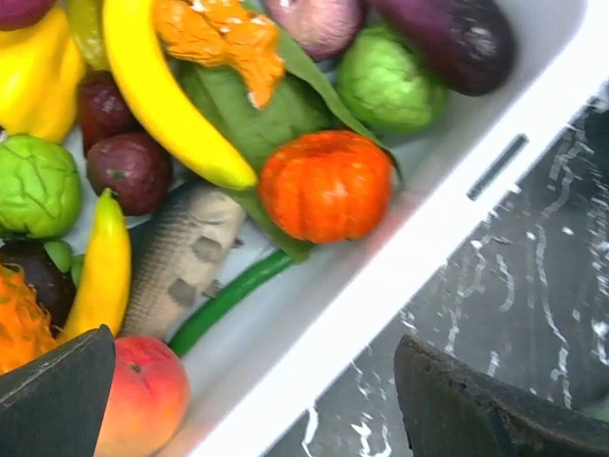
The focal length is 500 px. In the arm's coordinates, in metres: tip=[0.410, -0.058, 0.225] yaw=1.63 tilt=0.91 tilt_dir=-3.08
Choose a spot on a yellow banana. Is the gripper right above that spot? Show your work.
Yellow banana: at (174, 121)
Going straight down, the gripper lands at: (260, 318)
Offset right in the picture ~ -0.048 m
Offset up in the picture ~ 0.116 m
Picture right, in the arm's axes = (cos(yaw), sin(yaw)) = (cos(1.63), sin(1.63)) = (-0.059, 0.998)
Picture up, in the arm's axes = (-sin(yaw), cos(yaw)) = (-0.998, -0.059)
Move = offset right * picture right + offset up * picture up = -0.048 * (-0.059, 0.998) + 0.116 * (-0.998, -0.059) = (-0.113, -0.055) m
New position = tip + move = (0.410, -0.058) + (-0.113, -0.055) = (0.297, -0.113) m
Distance to move = sqrt((-0.113)**2 + (-0.055)**2) = 0.126 m
Lined up (within 0.02 m)? 0.126 >= 0.02, so no
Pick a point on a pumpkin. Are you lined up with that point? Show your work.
Pumpkin: at (326, 172)
Going straight down, the gripper lands at: (260, 318)
Offset right in the picture ~ 0.037 m
Offset up in the picture ~ 0.080 m
Picture right, in the arm's axes = (cos(yaw), sin(yaw)) = (cos(1.63), sin(1.63)) = (-0.059, 0.998)
Picture up, in the arm's axes = (-sin(yaw), cos(yaw)) = (-0.998, -0.059)
Move = offset right * picture right + offset up * picture up = 0.037 * (-0.059, 0.998) + 0.080 * (-0.998, -0.059) = (-0.082, 0.032) m
New position = tip + move = (0.410, -0.058) + (-0.082, 0.032) = (0.328, -0.026) m
Distance to move = sqrt((-0.082)**2 + 0.032**2) = 0.088 m
Lined up (within 0.02 m)? 0.088 >= 0.02, so no
